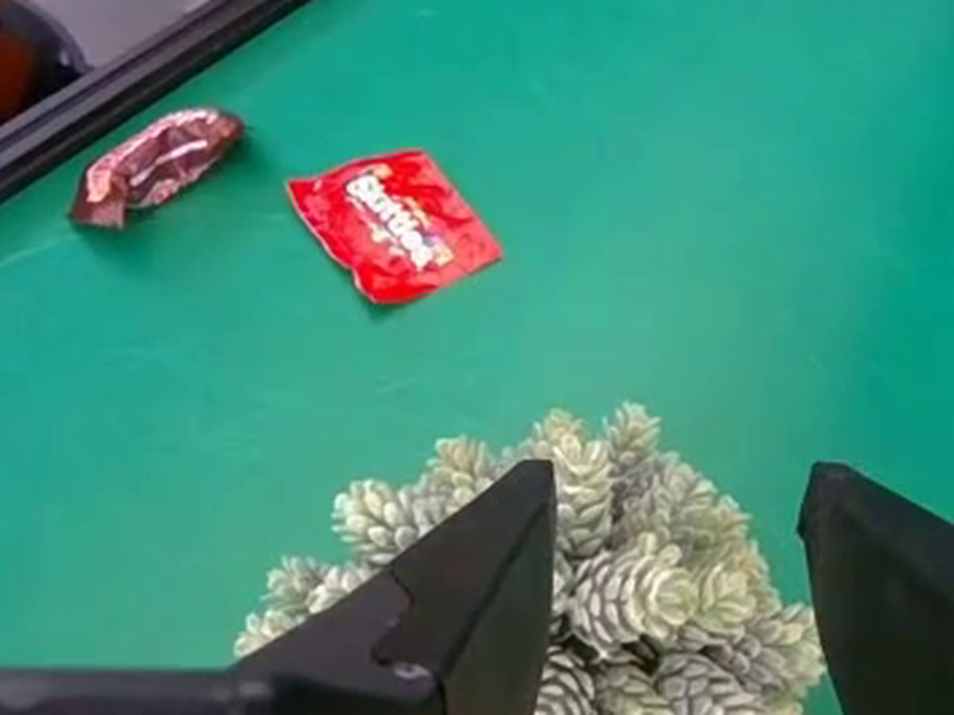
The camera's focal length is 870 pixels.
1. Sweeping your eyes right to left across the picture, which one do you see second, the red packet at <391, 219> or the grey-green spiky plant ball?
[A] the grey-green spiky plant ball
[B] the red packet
[B] the red packet
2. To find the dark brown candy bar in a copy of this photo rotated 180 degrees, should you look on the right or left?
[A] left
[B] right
[B] right
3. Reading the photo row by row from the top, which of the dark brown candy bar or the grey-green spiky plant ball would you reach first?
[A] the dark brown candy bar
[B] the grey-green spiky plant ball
[A] the dark brown candy bar
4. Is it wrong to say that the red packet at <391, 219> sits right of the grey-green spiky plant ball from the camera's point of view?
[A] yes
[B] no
[A] yes
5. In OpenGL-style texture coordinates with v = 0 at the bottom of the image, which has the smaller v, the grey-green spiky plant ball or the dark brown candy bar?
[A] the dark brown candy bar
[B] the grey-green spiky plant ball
[B] the grey-green spiky plant ball
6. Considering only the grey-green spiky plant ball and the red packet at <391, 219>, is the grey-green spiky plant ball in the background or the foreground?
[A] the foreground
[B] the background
[A] the foreground
